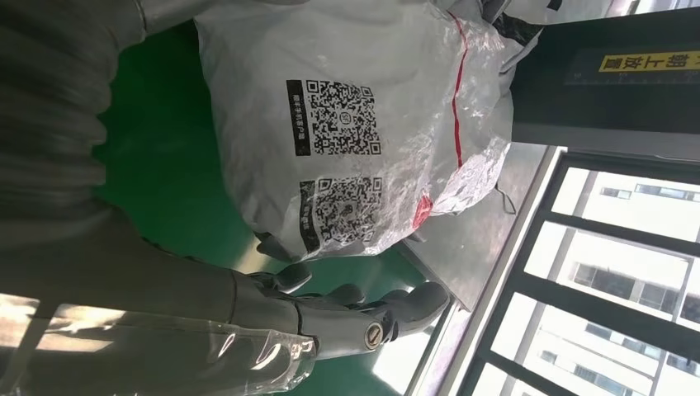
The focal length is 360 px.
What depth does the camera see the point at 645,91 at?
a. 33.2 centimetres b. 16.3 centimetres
a. 33.2 centimetres
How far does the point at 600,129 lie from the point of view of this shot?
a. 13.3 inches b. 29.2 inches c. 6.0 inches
a. 13.3 inches
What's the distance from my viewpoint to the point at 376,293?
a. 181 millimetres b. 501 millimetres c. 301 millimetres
b. 501 millimetres
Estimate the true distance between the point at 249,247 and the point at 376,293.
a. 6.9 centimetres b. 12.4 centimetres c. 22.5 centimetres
c. 22.5 centimetres
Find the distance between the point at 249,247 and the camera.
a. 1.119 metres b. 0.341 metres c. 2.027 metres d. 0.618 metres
b. 0.341 metres
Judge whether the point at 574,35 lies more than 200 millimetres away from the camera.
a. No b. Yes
b. Yes
